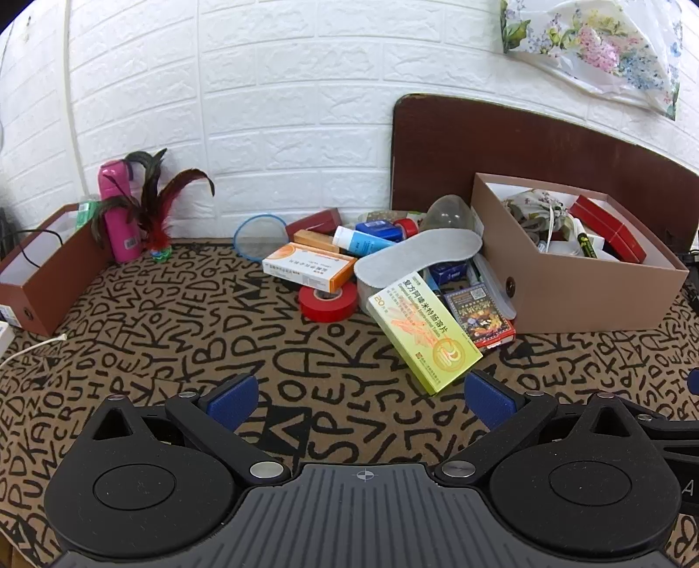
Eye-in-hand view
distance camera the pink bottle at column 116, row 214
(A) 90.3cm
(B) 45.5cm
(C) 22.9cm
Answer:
B
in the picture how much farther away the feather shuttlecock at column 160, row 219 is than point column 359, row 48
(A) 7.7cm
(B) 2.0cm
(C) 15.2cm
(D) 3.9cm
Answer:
A
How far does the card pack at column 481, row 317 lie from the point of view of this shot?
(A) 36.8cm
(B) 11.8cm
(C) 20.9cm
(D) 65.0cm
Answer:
A
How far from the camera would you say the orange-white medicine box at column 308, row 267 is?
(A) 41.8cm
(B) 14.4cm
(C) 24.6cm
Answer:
A
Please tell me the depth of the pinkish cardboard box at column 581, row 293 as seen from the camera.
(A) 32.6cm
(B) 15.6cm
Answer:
A
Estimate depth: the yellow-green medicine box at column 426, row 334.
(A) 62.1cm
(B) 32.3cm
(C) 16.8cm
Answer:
B
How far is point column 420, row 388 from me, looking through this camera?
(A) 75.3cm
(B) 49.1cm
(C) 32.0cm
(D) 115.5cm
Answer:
C
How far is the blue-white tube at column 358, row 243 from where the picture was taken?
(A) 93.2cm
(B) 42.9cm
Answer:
B
